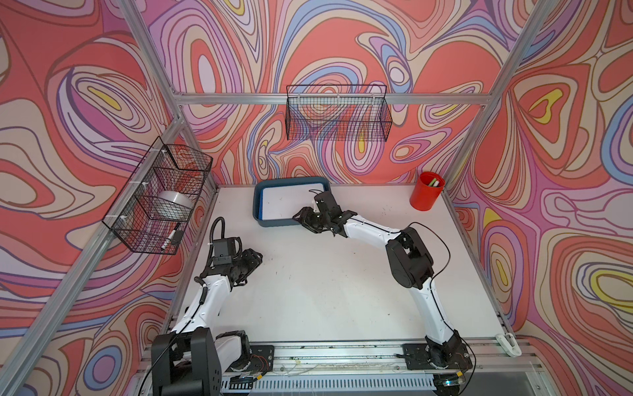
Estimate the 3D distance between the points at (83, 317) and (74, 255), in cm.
15.0
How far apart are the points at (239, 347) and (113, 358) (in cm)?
34.5
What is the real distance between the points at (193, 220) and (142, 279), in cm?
35.5
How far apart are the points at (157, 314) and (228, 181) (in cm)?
66.0
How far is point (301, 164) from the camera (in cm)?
117.8
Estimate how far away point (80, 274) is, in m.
0.536
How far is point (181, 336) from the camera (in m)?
0.433
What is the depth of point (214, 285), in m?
0.557
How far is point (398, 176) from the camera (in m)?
1.233
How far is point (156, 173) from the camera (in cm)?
77.0
